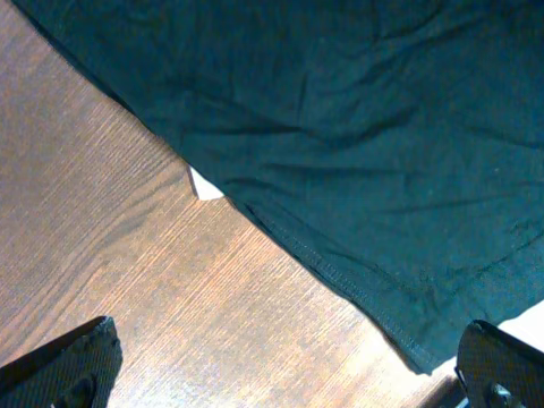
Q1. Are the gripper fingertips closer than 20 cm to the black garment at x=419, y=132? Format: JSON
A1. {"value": false}

